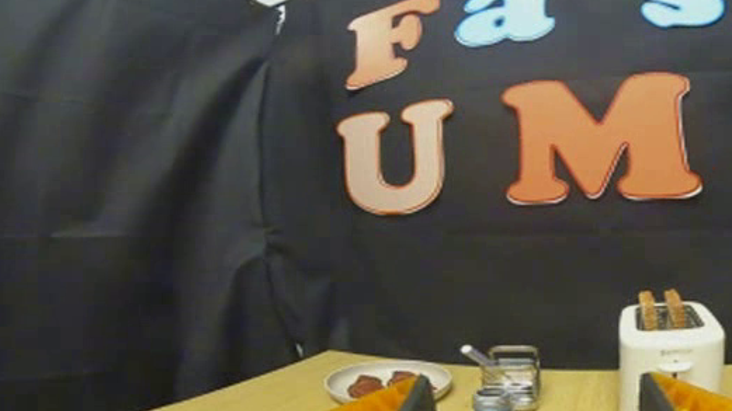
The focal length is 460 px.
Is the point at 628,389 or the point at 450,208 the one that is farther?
the point at 450,208

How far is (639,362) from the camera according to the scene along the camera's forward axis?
0.444m

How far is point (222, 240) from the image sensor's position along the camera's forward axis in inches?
53.53

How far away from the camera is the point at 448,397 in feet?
2.351

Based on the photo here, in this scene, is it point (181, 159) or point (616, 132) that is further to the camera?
point (181, 159)

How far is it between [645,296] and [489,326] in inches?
17.23

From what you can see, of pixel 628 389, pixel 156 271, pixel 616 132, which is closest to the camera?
pixel 628 389

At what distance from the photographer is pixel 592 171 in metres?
0.831

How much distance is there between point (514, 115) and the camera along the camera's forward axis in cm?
94.7

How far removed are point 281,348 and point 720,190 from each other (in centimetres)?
127.9

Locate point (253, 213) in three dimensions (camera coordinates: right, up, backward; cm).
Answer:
(-36.3, -2.7, -144.2)

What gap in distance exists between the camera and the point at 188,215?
4.208 ft

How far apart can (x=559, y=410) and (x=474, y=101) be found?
0.771m

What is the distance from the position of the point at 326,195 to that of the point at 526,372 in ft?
2.689

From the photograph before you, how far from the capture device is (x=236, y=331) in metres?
1.300

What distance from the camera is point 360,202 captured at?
121.6cm

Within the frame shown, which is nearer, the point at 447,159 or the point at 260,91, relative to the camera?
the point at 447,159

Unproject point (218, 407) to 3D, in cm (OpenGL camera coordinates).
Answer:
(-30.8, -41.2, -75.7)

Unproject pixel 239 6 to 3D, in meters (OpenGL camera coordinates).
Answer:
(-0.492, 0.763, -1.417)

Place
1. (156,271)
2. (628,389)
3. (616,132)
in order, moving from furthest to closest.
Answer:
(156,271)
(616,132)
(628,389)

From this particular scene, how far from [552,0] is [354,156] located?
26.58 inches

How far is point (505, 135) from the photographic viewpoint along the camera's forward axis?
3.153 feet

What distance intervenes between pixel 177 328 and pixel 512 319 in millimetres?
919
